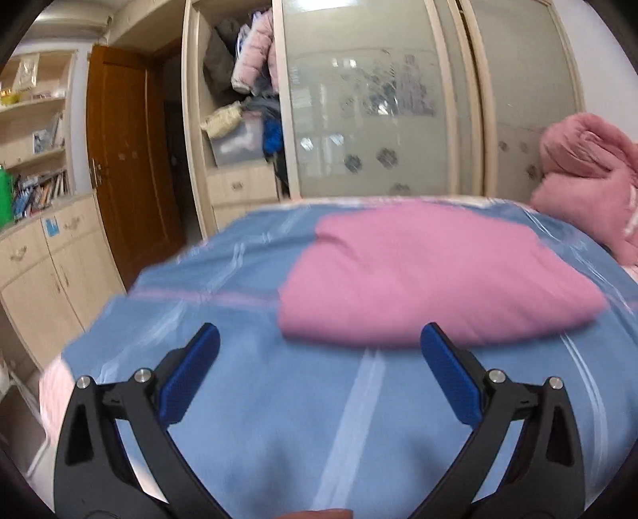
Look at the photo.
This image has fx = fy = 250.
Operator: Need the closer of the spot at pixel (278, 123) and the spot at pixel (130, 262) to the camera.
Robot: the spot at pixel (278, 123)
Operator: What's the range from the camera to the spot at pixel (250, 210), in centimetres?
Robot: 131.2 centimetres
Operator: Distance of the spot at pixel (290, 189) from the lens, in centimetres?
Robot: 115.7 centimetres
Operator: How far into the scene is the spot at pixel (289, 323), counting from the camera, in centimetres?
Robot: 27.9 centimetres
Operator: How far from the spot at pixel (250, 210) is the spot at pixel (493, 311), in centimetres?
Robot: 127.3 centimetres
